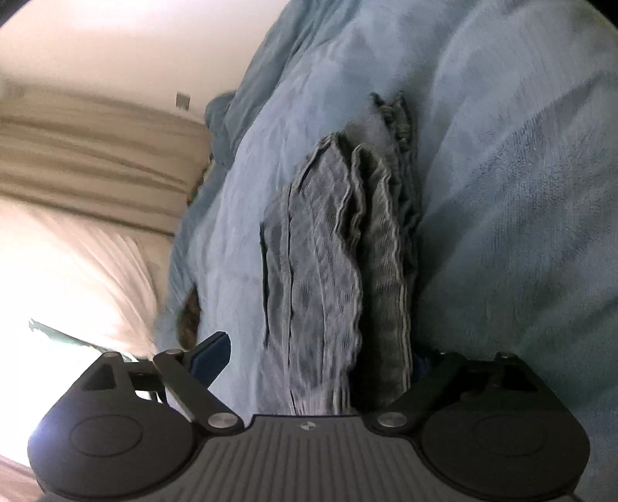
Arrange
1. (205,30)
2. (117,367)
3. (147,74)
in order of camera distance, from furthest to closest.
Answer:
(147,74) > (205,30) > (117,367)

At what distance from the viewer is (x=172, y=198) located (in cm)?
149.4

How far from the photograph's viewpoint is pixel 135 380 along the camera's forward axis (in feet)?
0.250

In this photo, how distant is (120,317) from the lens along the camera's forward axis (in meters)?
1.391

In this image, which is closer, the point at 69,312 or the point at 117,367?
the point at 117,367

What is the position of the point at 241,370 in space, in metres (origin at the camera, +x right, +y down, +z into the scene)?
(-0.081, 0.128, 0.319)

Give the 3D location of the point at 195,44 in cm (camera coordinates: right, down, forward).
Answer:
(-49.8, -96.4, 91.2)

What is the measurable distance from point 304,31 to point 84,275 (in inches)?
62.50

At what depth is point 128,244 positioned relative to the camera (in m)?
1.394

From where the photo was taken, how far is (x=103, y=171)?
4.169 ft

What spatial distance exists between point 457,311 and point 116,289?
1.720 m

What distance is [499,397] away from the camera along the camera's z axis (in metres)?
0.058

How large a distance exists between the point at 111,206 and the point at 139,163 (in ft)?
0.972

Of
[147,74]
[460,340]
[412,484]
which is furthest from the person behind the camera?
[147,74]

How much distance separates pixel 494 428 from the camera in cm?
4.8

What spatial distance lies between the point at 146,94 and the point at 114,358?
177.1cm

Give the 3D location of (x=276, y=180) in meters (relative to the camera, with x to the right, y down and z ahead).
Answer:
(-0.034, -0.087, 0.292)

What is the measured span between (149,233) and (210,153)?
1.950 feet

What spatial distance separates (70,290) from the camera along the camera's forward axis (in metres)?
1.206

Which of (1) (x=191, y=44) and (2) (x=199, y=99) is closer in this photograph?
(1) (x=191, y=44)

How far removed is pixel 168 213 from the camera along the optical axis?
149.0 centimetres

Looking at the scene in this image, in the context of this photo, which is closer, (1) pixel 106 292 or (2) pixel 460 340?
(2) pixel 460 340

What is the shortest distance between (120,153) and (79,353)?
4.201 feet
